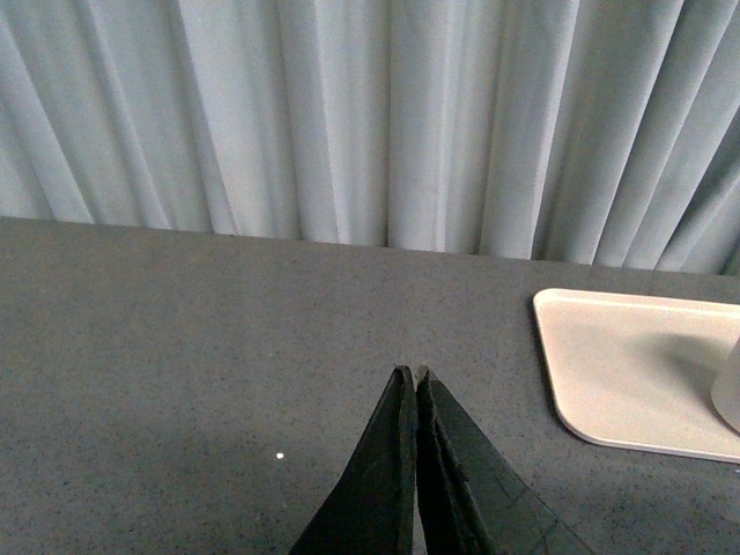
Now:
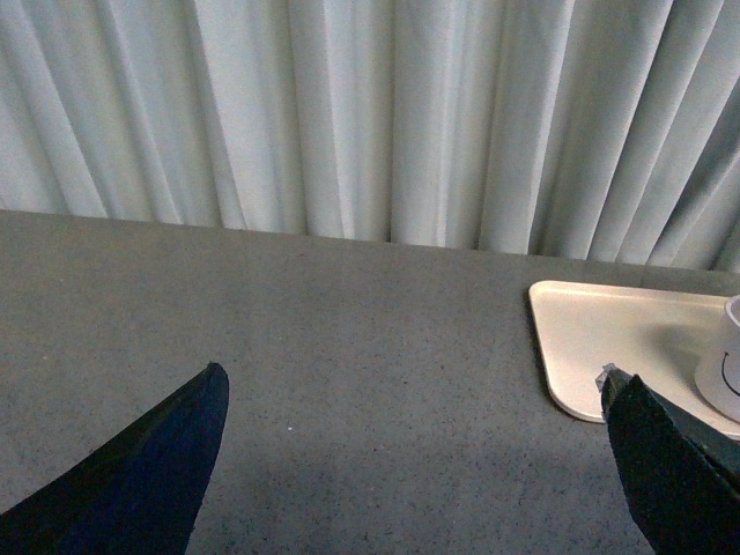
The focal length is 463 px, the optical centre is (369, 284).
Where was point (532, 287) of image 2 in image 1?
[536, 295]
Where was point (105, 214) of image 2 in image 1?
[91, 220]
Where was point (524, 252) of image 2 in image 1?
[527, 257]
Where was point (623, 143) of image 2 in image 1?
[632, 144]
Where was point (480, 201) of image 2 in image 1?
[481, 205]
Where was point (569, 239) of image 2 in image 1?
[574, 243]
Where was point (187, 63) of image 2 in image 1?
[172, 61]
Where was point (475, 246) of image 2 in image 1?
[476, 251]
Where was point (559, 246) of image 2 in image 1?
[563, 251]
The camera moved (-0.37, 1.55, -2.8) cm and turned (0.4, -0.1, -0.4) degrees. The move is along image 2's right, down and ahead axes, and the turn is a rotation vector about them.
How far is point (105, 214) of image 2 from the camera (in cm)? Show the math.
Same point in image 1: (91, 220)
Lens distortion: small
With the camera's turn undone = (91, 220) rotated by (-0.4, 0.1, 0.4) degrees = (93, 221)
Shift in x = 93 - 105 = -12 px
Pixels from centre = 93 - 369 = -276 px
Depth = (focal length × move right - pixels from centre × move ahead) / shift = (463 × (-0.37) - (-276) × (-2.8)) / (-12) = (-171.31 - 772.8) / (-12) = -944.11 / (-12) = 78.7 cm
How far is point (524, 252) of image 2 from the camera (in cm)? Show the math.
Same point in image 1: (527, 257)
Lens distortion: small
With the camera's turn undone = (527, 257) rotated by (-0.4, 0.1, 0.4) degrees = (528, 261)
Shift in y = 261 - 252 = 9 px, too small to triangulate
Estimated depth ≈ 68.5 cm
